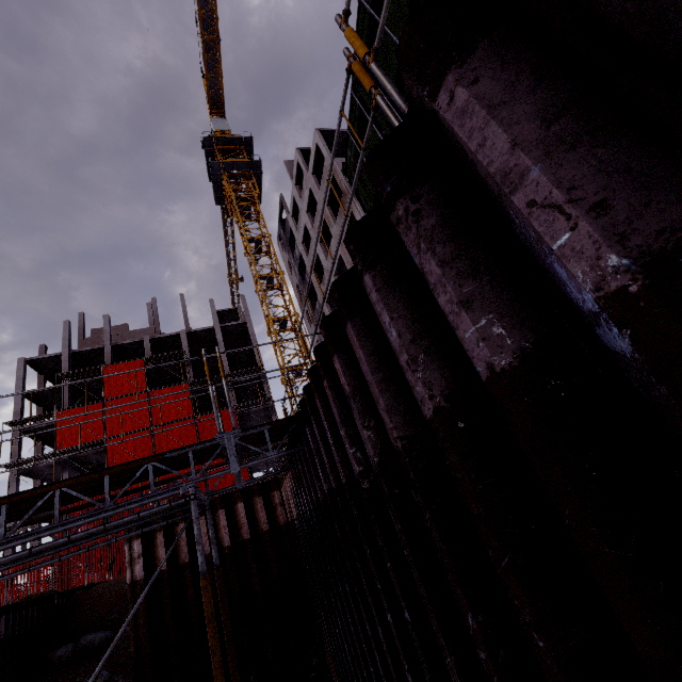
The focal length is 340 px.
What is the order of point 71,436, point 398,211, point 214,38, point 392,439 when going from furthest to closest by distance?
point 214,38, point 71,436, point 392,439, point 398,211

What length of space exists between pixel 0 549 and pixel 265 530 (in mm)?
6335

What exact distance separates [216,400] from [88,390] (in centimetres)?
4154

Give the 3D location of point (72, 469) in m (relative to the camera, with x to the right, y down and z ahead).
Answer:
(-27.85, 13.34, 35.44)

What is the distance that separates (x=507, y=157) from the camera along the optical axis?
3.24ft

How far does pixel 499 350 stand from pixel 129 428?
3940 cm

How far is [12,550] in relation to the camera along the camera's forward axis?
2867 cm

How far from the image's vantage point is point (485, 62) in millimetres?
1061

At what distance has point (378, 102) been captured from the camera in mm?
2229

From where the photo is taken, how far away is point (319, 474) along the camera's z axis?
4637 mm

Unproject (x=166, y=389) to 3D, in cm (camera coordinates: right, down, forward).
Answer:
(-1833, 510, 3588)

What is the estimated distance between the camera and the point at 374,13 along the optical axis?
303 centimetres

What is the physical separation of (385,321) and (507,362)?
81cm

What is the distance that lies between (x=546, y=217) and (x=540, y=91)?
366mm

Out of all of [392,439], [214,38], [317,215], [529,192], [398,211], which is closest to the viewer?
[529,192]

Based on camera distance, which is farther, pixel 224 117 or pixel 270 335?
pixel 224 117

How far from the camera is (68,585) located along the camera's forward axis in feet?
92.7

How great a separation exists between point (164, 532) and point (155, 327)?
43239mm

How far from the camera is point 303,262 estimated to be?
39406 mm

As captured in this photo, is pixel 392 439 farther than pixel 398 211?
Yes

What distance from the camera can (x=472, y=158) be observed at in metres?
1.15

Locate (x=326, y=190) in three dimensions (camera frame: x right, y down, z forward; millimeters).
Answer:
(-143, -1496, 3383)

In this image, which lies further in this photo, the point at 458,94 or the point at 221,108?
the point at 221,108
